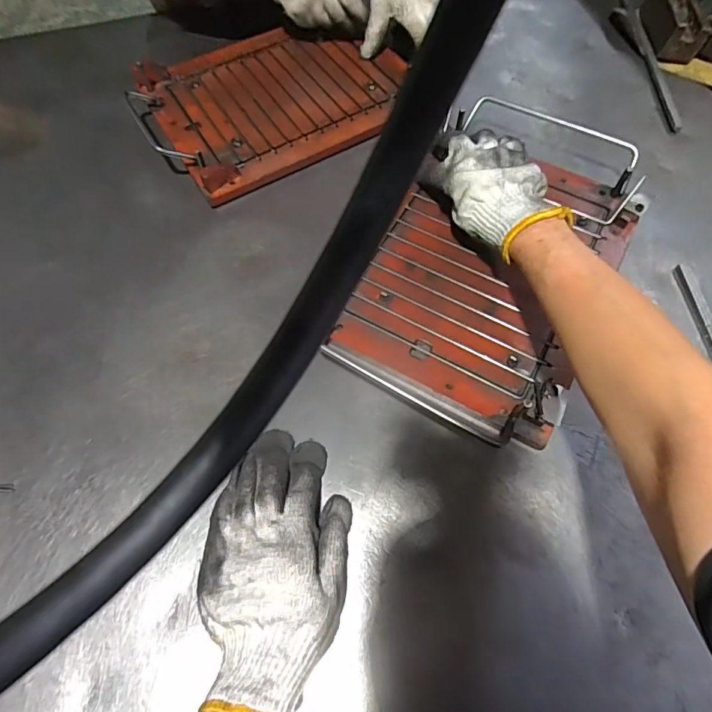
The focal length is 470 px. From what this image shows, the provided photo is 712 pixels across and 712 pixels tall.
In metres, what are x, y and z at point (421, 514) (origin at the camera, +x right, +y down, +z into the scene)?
(0.052, 0.126, 0.374)

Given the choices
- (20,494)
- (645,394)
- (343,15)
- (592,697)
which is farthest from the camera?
(343,15)

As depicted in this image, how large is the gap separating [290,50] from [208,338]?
422 millimetres

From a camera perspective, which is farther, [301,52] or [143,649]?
[301,52]

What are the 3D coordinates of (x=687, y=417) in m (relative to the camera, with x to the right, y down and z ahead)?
(0.171, 0.032, 0.242)

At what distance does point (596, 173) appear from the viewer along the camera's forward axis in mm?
522

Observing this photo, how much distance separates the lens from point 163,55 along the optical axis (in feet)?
2.06

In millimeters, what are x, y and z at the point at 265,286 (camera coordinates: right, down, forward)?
(-90, -69, 468)

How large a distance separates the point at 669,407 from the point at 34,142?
69.6 cm

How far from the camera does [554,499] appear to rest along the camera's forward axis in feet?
1.25

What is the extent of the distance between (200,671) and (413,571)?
16.8cm

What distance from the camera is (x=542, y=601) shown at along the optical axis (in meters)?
0.35

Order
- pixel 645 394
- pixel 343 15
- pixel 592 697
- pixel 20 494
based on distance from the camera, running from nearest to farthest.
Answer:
pixel 645 394, pixel 592 697, pixel 20 494, pixel 343 15

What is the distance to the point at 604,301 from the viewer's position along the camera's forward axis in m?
0.30

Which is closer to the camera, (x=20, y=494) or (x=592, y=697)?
(x=592, y=697)

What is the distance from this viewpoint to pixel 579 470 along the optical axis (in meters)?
0.39

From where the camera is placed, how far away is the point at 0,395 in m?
0.42

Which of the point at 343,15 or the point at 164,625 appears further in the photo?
the point at 343,15

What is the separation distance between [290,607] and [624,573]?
253 millimetres

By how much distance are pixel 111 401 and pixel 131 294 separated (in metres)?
0.11

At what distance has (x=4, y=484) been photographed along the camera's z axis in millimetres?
387

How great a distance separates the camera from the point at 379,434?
0.40 m

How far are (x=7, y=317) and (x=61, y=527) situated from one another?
21.1 centimetres
